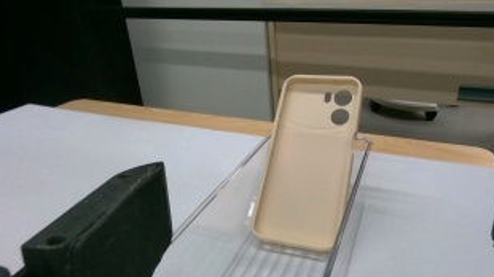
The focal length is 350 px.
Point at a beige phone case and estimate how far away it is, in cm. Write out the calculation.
Location: (309, 174)
Edge pixels: (292, 245), (328, 75)
Span in the image = sqrt((328 - 292)^2 + (245 - 75)^2) = 174 px
True span ≈ 16.8 cm
Depth = focal length * true span / span in the image = 350 * 16.8 / 174 = 33.8 cm
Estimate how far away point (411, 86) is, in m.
1.433
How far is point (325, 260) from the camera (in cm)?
28.1
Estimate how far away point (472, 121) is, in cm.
204.9
